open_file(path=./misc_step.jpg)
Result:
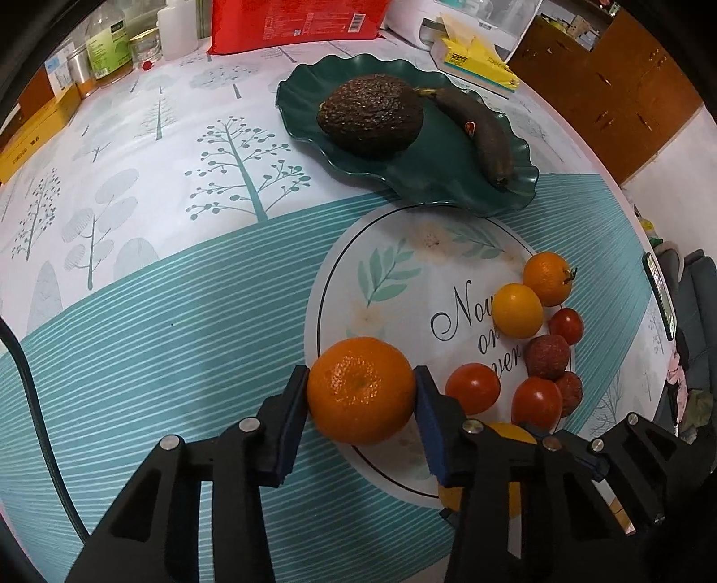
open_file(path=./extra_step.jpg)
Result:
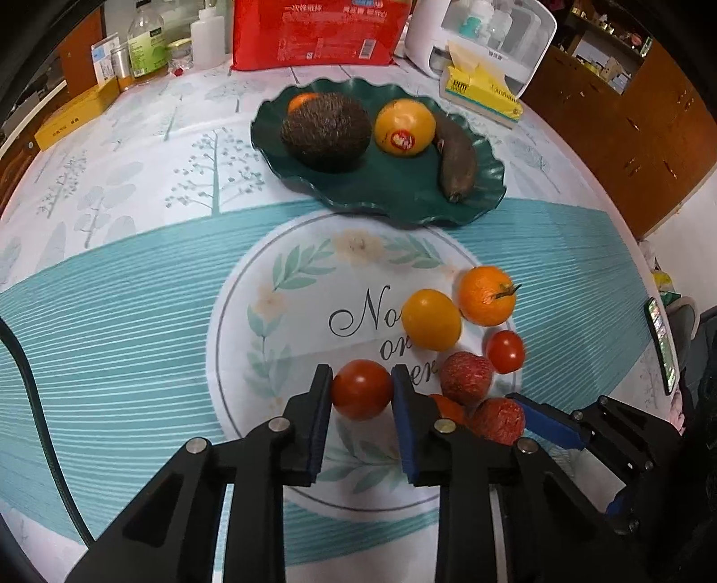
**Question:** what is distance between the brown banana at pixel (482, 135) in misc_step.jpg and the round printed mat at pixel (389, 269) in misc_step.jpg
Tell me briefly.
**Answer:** Looks like 163 millimetres.

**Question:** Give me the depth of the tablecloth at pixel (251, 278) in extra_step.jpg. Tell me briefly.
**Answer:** 159 millimetres, roughly.

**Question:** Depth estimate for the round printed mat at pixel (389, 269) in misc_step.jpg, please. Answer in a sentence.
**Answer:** I'd say 158 millimetres.

